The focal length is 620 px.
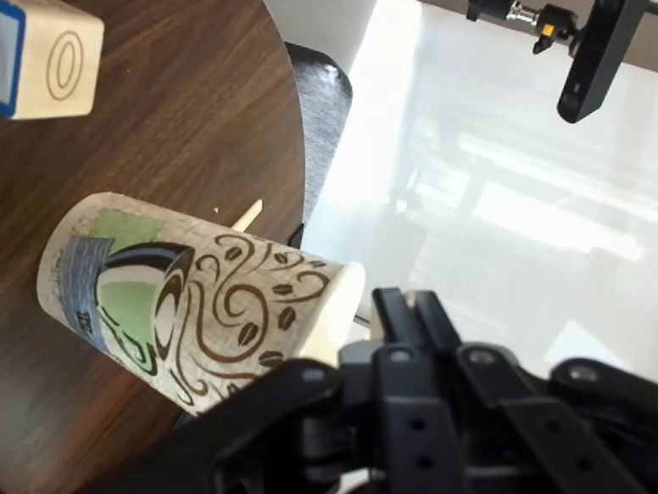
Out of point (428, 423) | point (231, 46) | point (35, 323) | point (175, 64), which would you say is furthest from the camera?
point (231, 46)

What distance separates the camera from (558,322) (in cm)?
181.5

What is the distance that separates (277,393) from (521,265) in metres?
1.775

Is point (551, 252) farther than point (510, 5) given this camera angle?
Yes

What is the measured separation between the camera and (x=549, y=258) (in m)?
1.773

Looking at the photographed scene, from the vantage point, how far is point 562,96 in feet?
2.042

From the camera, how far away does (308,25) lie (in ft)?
5.998

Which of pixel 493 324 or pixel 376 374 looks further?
pixel 493 324

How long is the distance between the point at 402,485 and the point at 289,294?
0.138m

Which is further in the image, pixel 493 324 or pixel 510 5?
pixel 493 324

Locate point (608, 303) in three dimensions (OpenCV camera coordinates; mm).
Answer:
(766, 156, 1755)

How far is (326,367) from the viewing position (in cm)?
12.2

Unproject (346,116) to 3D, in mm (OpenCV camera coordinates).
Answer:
(43, -338, 1624)

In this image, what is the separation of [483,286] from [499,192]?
28.3 centimetres

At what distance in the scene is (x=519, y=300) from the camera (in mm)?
1833

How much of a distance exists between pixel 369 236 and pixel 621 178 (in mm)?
704

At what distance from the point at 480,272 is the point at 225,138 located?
157.6cm

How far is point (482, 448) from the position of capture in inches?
4.42

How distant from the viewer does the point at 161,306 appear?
0.223 m

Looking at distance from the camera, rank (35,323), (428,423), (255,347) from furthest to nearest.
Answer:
(35,323) → (255,347) → (428,423)

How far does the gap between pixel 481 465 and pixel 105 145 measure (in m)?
0.208

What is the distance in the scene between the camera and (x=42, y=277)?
0.246 m

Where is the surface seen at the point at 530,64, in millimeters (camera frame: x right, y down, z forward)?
(527, -479, 1672)
